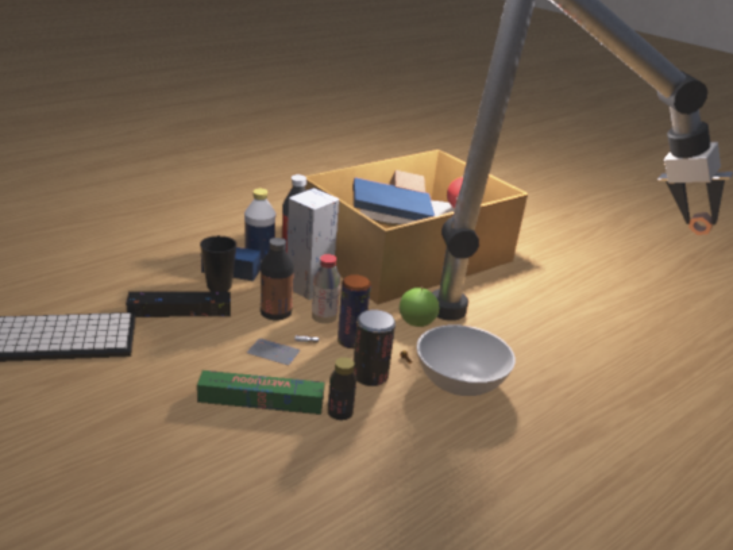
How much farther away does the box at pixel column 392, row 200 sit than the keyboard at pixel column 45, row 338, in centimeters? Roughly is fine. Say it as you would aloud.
Thirty-one centimetres
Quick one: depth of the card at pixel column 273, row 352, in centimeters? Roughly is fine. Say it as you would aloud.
One hundred thirty-five centimetres
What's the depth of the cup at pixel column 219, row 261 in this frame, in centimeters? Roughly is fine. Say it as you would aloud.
One hundred forty-seven centimetres
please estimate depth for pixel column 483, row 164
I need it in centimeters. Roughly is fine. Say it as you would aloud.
One hundred thirty-five centimetres
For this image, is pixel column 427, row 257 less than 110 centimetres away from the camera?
No
